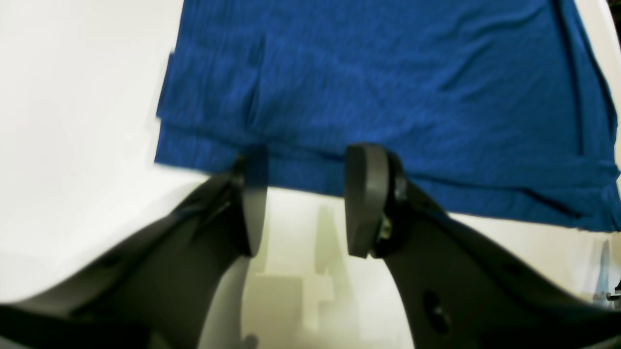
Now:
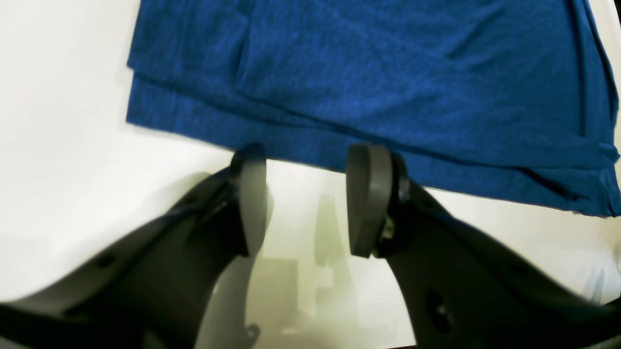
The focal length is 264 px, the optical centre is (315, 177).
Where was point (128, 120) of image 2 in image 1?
[156, 161]
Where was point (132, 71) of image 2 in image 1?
[160, 120]
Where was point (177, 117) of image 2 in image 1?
[198, 156]
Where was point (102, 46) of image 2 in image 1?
[138, 102]
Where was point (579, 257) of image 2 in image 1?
[585, 271]
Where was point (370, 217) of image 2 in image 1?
on the gripper
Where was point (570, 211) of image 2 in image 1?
[575, 228]
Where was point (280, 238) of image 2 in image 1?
[287, 259]
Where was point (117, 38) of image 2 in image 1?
[150, 94]
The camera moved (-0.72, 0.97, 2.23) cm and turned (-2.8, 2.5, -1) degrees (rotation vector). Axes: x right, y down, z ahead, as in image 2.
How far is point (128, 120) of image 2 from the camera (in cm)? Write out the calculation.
In image 1: (156, 161)
Lens distortion: small
Without the rotation = (156, 161) rotated by (2.8, -2.5, 1) degrees = (140, 144)
Parallax in y = 144 - 120 = 24 px
Pixels from centre = 144 - 177 = -33 px
Depth = (focal length * move down - pixels from centre * move ahead) / parallax = (264 * 0.97 - (-33) * 2.23) / 24 = (256.08 - (-73.59)) / 24 = 329.67 / 24 = 13.7 cm
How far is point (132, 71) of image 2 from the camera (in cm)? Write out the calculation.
In image 1: (160, 120)
Lens distortion: small
Without the rotation = (160, 120) rotated by (2.8, -2.5, 1) degrees = (143, 102)
Parallax in y = 102 - 71 = 31 px
Pixels from centre = 102 - 177 = -75 px
Depth = (focal length * move down - pixels from centre * move ahead) / parallax = (264 * 0.97 - (-75) * 2.23) / 31 = (256.08 - (-167.25)) / 31 = 423.33 / 31 = 13.7 cm
